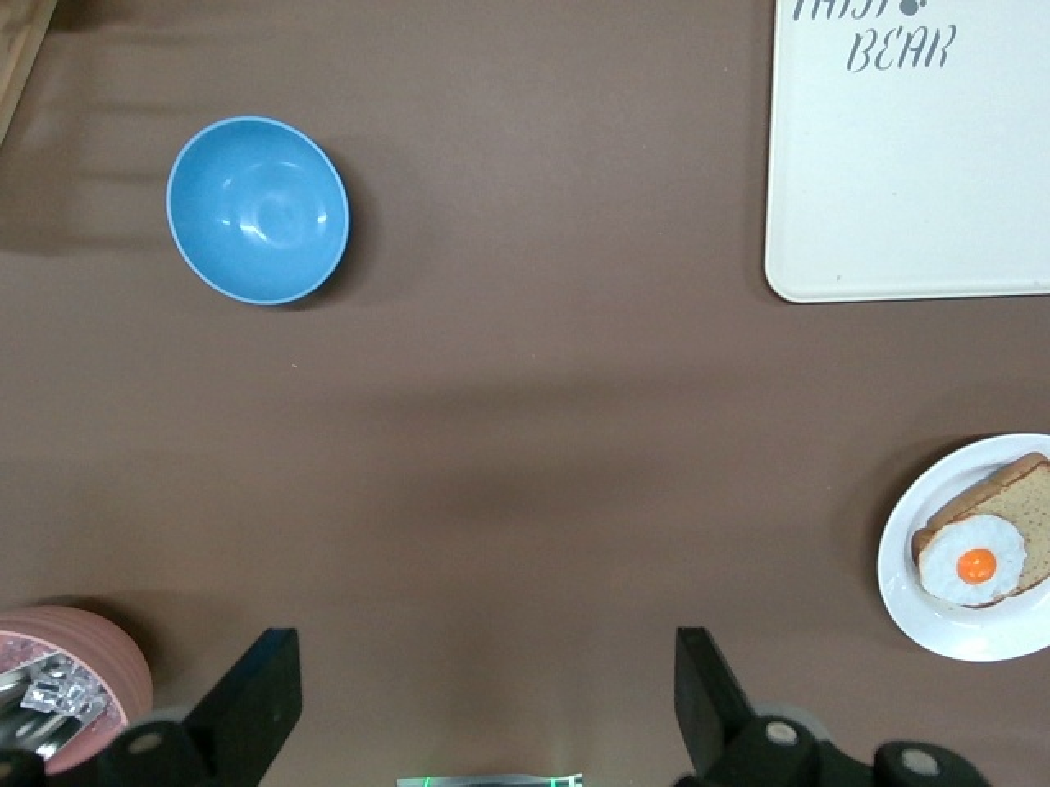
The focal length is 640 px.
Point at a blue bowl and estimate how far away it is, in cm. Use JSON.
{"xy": [256, 195], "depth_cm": 50.2}
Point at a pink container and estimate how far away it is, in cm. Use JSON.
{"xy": [35, 630], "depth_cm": 52.2}
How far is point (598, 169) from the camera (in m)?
0.511
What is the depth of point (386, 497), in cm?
57.5
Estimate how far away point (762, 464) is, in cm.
57.0
